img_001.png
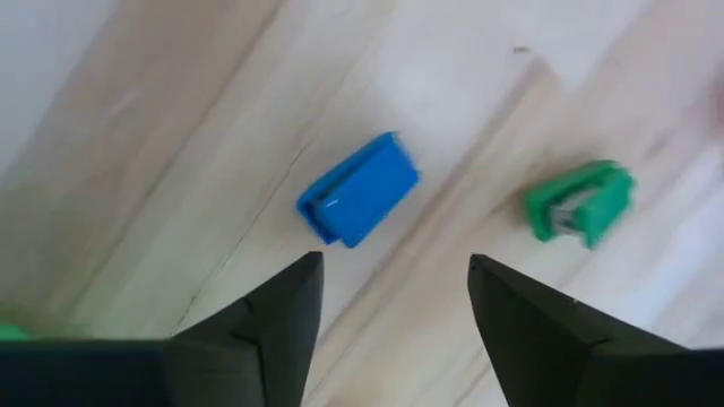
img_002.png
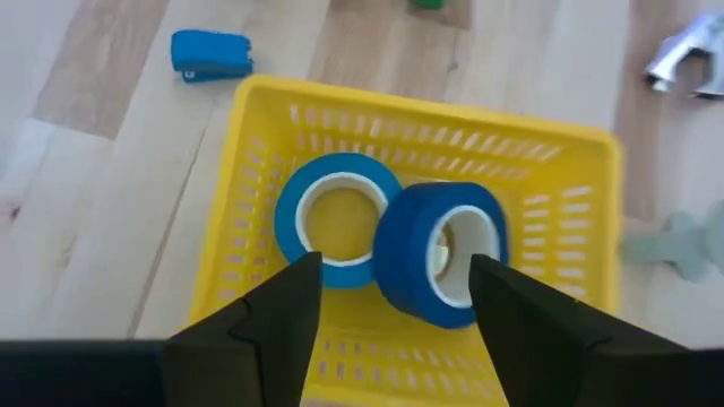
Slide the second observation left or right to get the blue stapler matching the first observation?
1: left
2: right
2: right
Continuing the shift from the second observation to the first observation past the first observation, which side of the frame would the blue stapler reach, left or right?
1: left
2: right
2: right
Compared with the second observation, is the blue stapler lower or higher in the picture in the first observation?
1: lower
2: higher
1: lower
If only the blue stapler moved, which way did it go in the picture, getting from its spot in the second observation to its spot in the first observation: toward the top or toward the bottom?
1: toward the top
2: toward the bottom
2: toward the bottom
